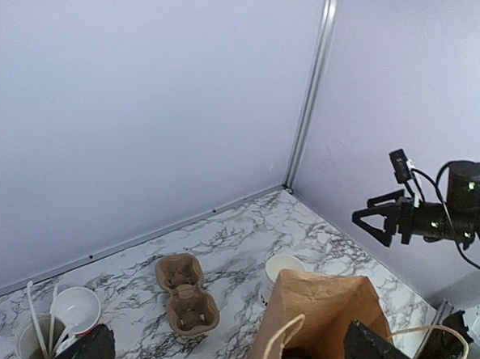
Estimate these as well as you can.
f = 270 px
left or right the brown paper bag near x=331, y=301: right
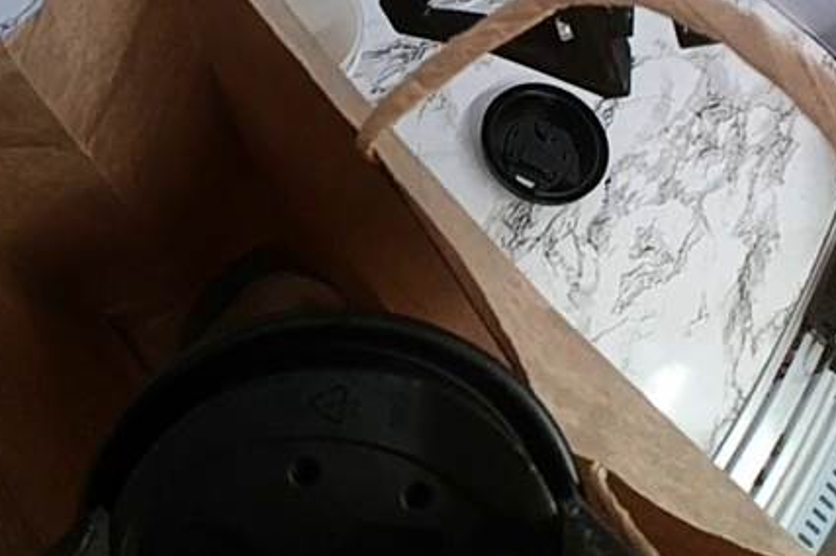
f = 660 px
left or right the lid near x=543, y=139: right
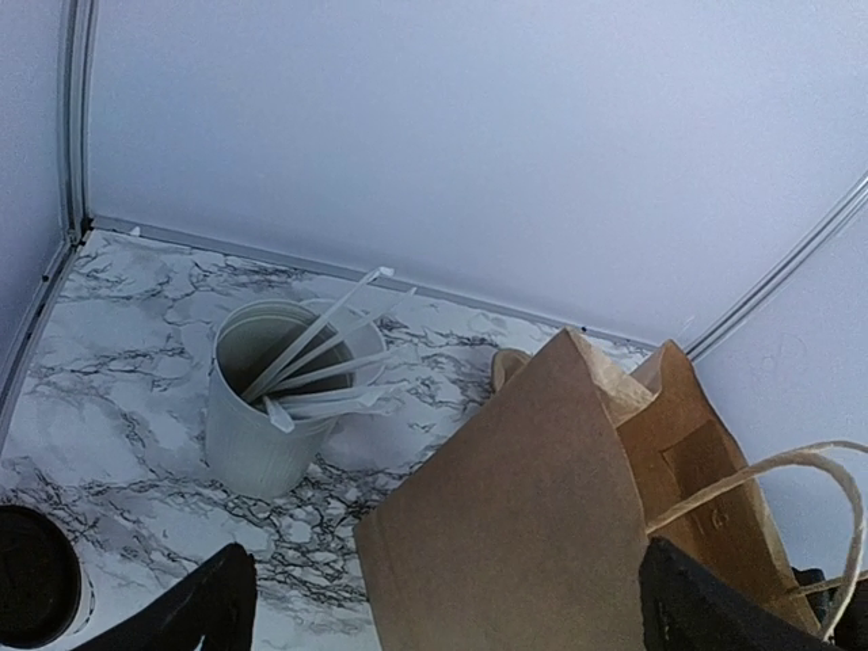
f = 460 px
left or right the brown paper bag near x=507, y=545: right
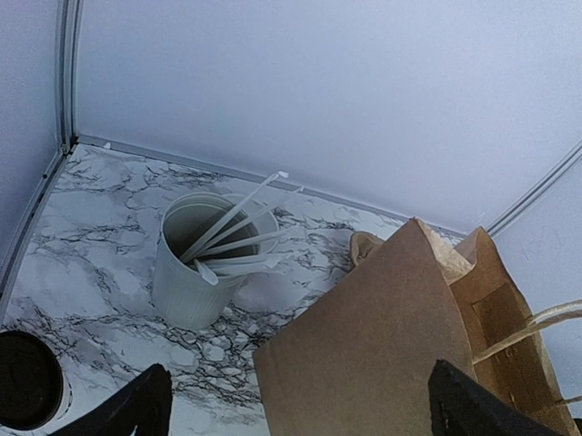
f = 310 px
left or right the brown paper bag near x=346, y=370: right
